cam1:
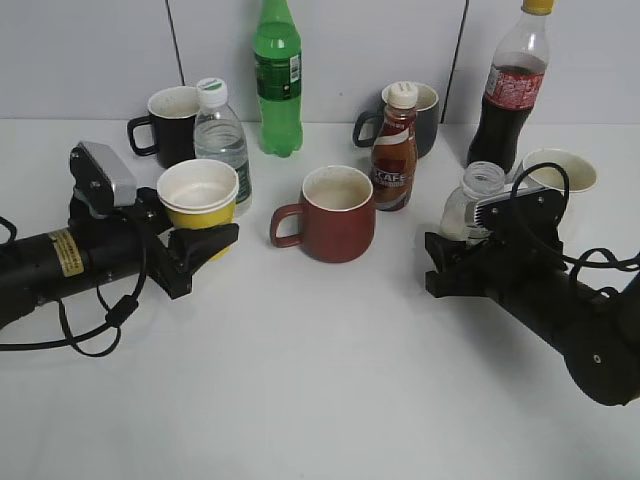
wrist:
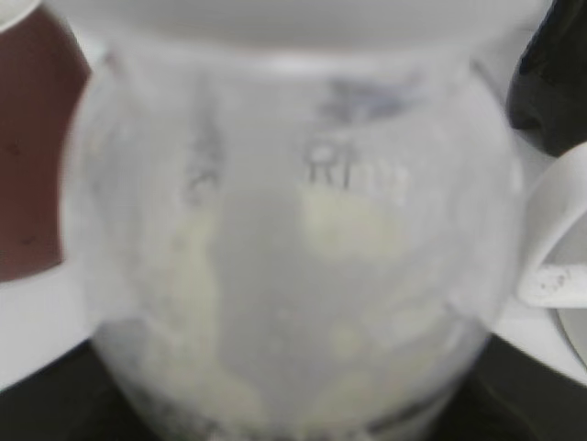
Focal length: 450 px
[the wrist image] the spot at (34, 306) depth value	0.15m
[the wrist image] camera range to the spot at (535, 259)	0.11m
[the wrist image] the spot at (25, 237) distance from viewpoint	0.14m
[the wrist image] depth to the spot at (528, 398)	0.07m
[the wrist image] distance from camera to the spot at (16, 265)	0.15m
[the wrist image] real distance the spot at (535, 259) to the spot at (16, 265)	0.16m
